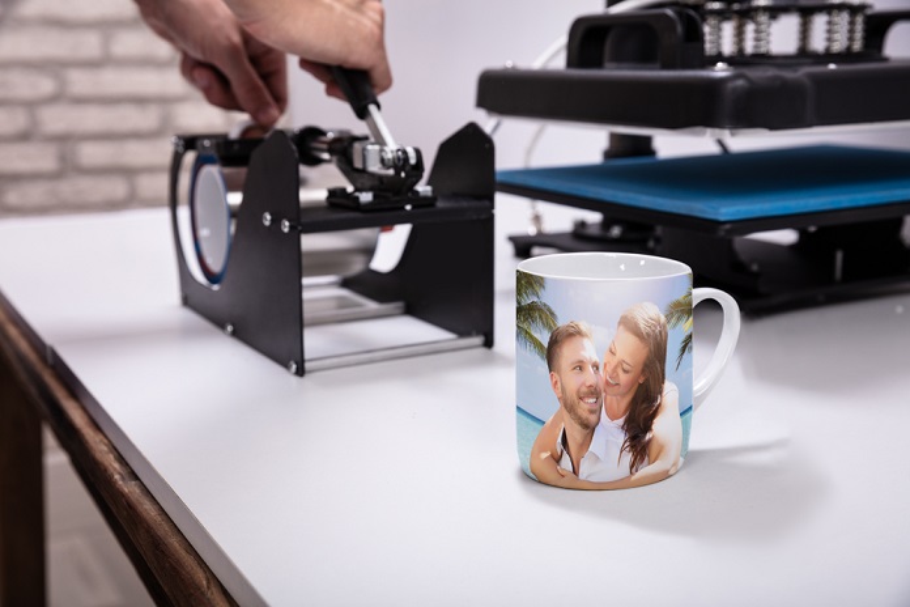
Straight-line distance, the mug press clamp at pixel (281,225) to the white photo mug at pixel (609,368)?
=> about 28.0 cm
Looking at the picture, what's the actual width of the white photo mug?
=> about 9.0 cm
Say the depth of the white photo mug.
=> about 73.1 cm
